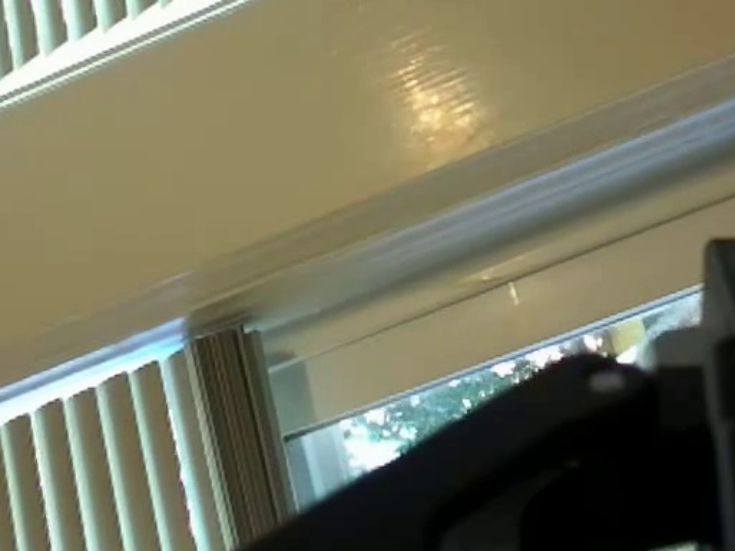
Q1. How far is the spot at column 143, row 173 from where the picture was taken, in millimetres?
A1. It's roughly 564 millimetres from the lens.

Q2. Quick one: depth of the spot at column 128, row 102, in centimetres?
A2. The spot at column 128, row 102 sits about 57.7 centimetres away.

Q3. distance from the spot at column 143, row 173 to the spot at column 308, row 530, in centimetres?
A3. About 48.3 centimetres.

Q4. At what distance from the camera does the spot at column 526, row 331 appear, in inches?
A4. 20.7 inches or so.

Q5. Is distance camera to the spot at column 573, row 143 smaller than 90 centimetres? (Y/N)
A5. Y

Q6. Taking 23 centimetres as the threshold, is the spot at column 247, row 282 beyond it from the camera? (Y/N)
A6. Y

